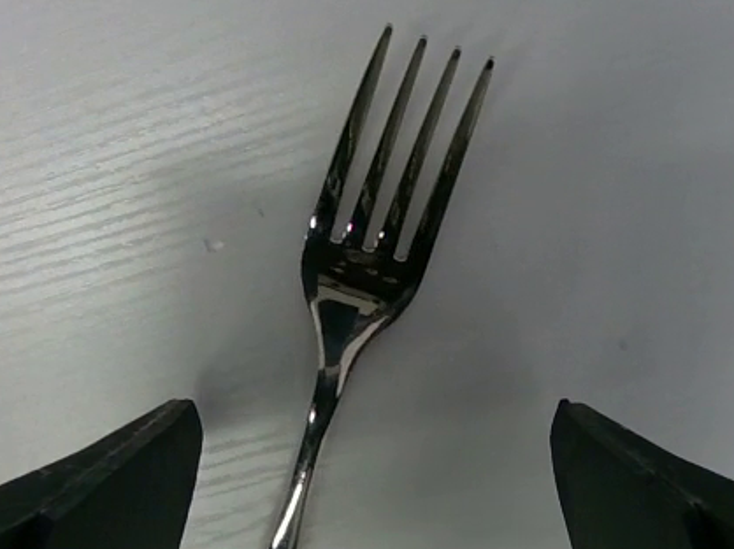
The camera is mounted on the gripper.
### how far r the fingers from the fork
A: 1.1 inches
B: 0.7 inches
A

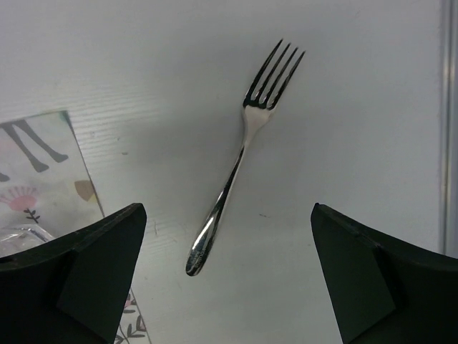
### how far r the fingers from the fork
A: 20.4 inches
B: 6.9 inches
C: 4.0 inches
D: 11.8 inches
C

